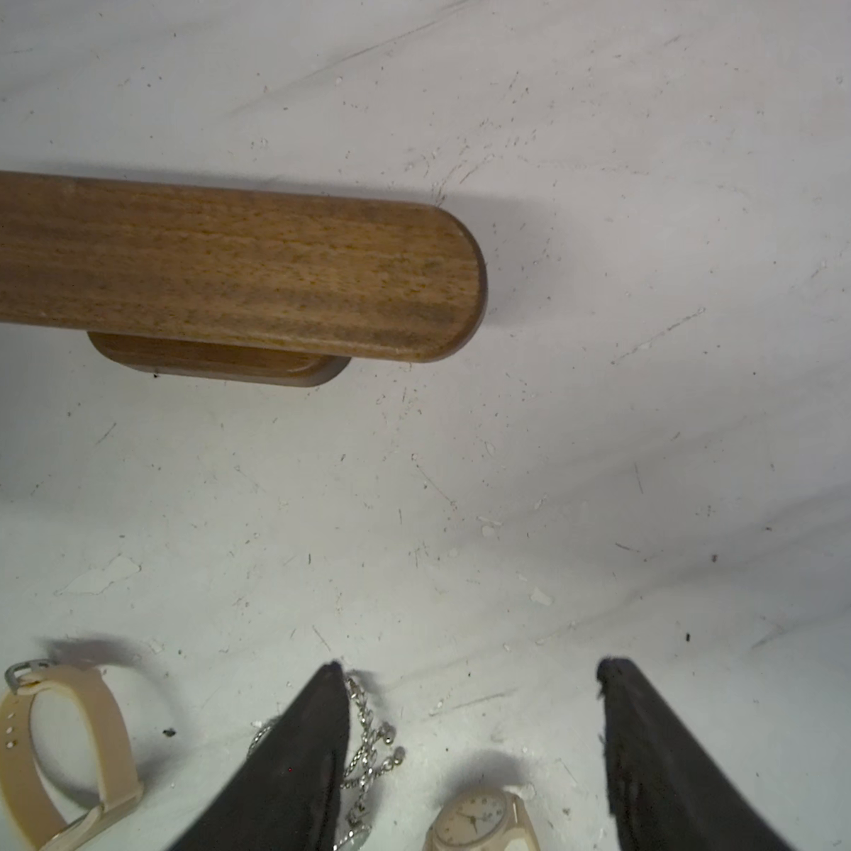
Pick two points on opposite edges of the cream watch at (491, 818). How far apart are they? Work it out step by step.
True size ≈ 3.8 cm
Endpoints: (435, 818), (530, 818)
Size in pixels = 530 - 435 = 95 px
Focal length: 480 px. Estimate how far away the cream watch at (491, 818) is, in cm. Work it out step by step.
Depth = focal length × true size / size in pixels = 480 × 3.8 / 95 = 19.2 cm
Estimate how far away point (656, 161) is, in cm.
25.6
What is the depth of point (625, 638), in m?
0.212
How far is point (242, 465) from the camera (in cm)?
23.2
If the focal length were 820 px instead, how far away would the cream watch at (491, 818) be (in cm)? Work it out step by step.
Depth = focal length × true size / size in pixels = 820 × 3.8 / 95 = 32.8 cm
